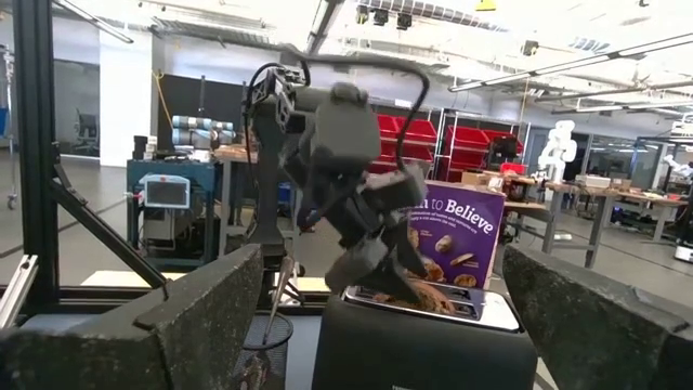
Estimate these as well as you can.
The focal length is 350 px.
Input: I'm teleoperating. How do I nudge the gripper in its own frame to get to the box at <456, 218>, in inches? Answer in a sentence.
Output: It's 5.6 inches to the right, 5.8 inches down and 14.1 inches forward in the gripper's frame.
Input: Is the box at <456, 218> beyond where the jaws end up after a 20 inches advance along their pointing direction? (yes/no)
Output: no
